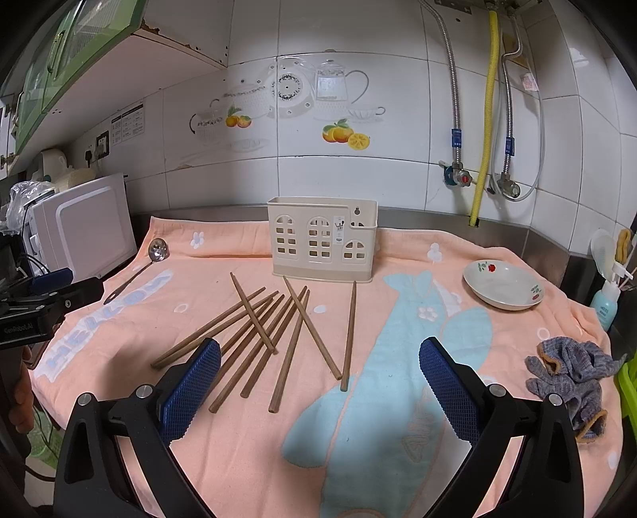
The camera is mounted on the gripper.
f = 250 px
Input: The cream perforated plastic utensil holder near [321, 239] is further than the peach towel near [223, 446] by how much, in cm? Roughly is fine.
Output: 25 centimeters
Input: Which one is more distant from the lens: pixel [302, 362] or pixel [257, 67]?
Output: pixel [257, 67]
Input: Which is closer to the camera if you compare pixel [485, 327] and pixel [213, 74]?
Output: pixel [485, 327]
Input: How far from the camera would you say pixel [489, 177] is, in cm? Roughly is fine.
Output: 43 centimeters
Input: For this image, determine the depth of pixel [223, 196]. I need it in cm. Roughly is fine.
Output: 55 centimeters
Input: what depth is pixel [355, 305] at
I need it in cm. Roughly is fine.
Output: 39 centimeters
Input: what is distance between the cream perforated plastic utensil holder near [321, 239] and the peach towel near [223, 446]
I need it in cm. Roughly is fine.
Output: 34 centimeters
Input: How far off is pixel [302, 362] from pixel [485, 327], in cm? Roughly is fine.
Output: 28 centimeters
